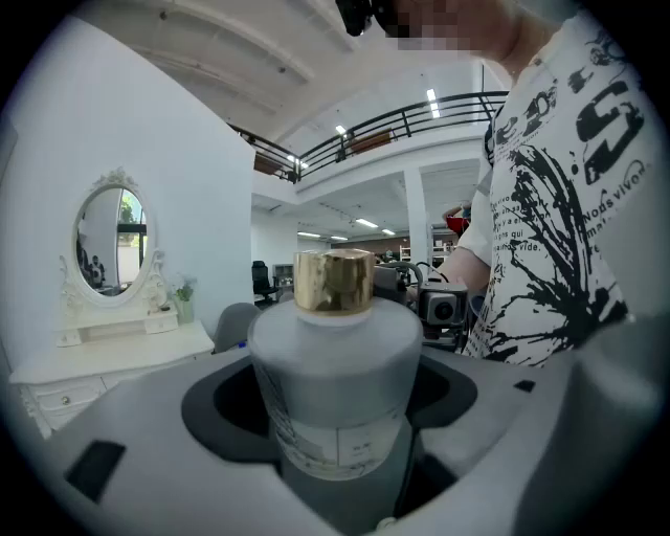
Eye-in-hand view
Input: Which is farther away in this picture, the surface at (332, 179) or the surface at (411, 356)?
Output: It's the surface at (332, 179).
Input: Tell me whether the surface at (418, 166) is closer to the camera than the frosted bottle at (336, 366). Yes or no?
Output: No
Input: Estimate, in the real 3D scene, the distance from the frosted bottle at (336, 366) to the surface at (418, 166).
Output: Somewhere around 9.2 ft.
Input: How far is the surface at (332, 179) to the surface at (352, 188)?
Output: Straight line: 1.5 ft.
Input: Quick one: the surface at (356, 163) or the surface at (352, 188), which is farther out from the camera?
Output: The surface at (352, 188) sits farther back.
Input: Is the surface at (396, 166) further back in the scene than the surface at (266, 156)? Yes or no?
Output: No
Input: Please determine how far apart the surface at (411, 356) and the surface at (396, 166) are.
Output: My estimate is 9.4 ft.
